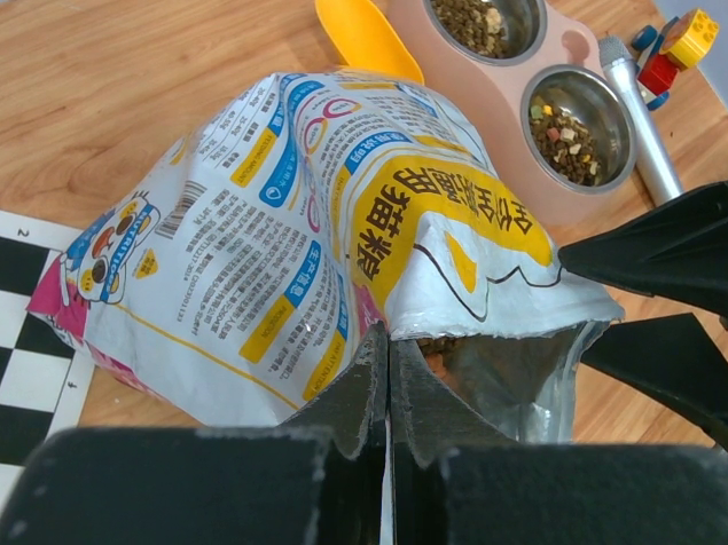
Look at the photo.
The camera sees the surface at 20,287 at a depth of 36.8 centimetres.
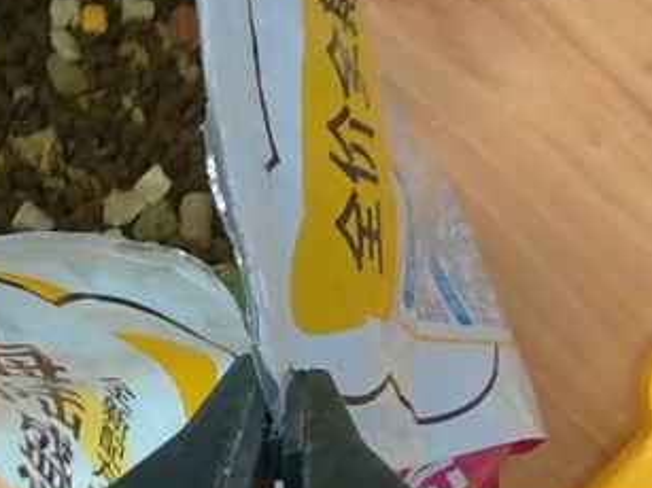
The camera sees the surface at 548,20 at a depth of 48.2 centimetres.
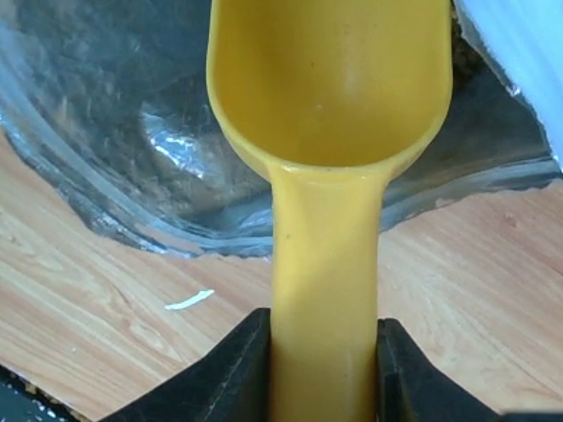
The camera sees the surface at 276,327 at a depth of 11.9 centimetres.
